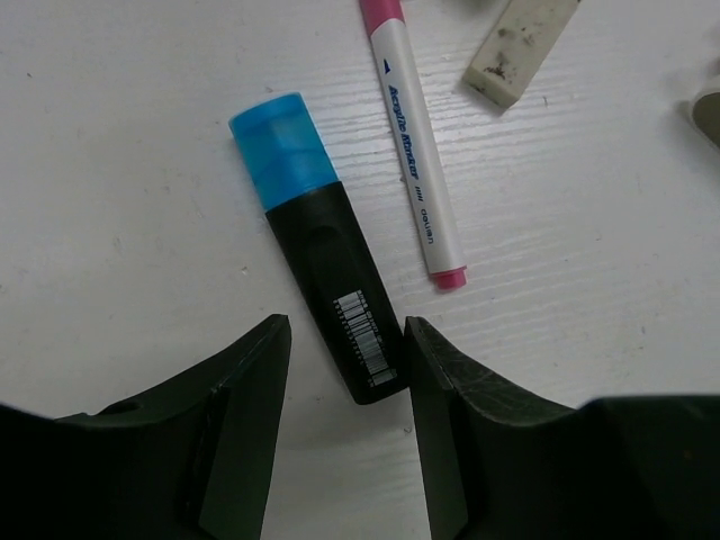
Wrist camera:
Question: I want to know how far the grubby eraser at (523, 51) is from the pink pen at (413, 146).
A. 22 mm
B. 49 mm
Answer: B.

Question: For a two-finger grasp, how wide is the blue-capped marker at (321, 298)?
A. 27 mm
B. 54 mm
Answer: A.

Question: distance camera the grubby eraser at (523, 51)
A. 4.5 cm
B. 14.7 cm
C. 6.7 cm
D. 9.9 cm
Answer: B.

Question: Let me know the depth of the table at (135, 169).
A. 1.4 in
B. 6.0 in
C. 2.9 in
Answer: B.

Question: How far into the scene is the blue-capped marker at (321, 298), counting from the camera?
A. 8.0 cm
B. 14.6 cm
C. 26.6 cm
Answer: B.

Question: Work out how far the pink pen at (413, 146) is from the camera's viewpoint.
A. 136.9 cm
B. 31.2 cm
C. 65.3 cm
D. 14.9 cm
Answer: D.

